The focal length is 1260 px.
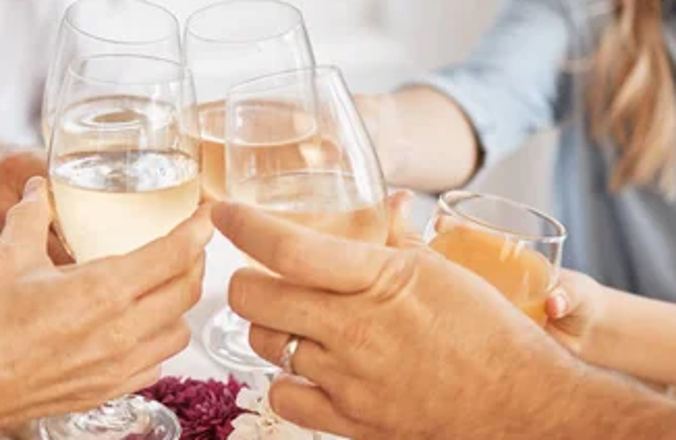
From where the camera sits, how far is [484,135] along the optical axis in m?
1.94

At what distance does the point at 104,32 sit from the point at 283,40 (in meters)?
0.24

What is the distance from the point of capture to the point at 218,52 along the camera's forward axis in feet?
3.27

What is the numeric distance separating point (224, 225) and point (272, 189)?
0.06 metres

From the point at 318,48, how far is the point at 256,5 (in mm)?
2511

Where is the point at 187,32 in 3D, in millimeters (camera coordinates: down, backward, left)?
(-153, -1014, 122)

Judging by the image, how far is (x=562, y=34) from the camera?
6.84 ft

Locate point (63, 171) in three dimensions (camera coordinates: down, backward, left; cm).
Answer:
(-4, -92, 20)

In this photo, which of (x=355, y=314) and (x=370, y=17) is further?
(x=370, y=17)

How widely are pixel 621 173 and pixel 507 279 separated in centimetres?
104

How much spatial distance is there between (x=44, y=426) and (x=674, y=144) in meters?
1.28

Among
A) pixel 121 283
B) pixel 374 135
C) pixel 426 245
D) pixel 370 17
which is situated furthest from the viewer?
pixel 370 17

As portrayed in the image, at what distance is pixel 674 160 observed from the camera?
6.62 ft

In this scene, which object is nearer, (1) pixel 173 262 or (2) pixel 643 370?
(1) pixel 173 262

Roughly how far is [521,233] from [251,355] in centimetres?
26

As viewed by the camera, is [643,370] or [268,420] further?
[643,370]

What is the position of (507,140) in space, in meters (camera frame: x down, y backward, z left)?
(-0.12, -1.98, -0.26)

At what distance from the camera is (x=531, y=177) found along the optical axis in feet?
11.0

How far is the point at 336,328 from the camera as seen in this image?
892 millimetres

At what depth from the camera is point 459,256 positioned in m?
1.06

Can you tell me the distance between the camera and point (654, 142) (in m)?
1.99

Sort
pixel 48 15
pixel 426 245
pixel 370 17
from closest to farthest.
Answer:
pixel 426 245, pixel 48 15, pixel 370 17

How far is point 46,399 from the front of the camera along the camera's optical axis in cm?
91
